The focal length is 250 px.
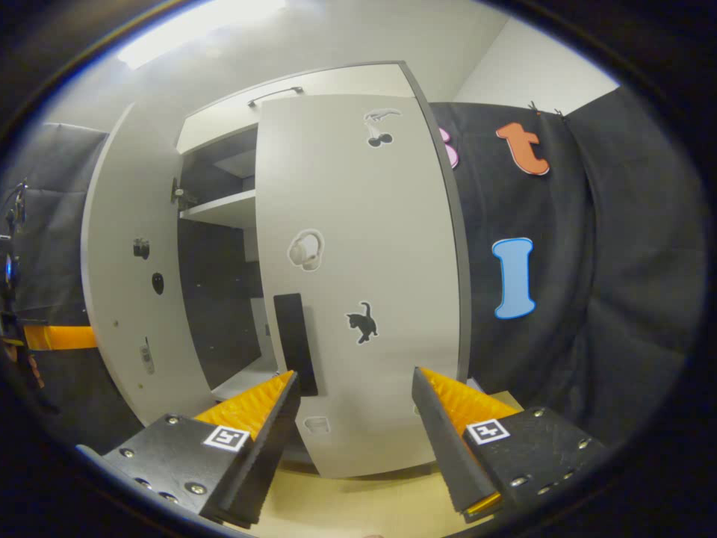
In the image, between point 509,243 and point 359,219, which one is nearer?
point 359,219

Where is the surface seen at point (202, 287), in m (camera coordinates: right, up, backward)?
(-0.319, -0.040, -0.412)

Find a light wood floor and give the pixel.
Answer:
[358,509]

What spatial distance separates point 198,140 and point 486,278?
0.979 metres

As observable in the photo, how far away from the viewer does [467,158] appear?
0.793m

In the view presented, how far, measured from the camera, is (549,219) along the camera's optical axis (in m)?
0.678

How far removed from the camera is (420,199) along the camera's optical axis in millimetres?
303

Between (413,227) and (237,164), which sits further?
(237,164)

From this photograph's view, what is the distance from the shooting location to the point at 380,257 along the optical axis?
302 mm

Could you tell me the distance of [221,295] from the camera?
1.573 ft

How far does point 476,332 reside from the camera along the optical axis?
2.702 ft

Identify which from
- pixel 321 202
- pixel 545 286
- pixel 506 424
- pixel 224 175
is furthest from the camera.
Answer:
pixel 545 286

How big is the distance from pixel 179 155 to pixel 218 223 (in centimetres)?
21.2

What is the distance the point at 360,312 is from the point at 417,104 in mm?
396

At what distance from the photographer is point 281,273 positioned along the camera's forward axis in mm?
299

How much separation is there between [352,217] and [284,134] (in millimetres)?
191

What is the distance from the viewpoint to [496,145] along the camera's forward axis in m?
0.736

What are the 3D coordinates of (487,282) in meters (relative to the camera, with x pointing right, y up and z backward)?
(0.482, -0.052, -0.801)
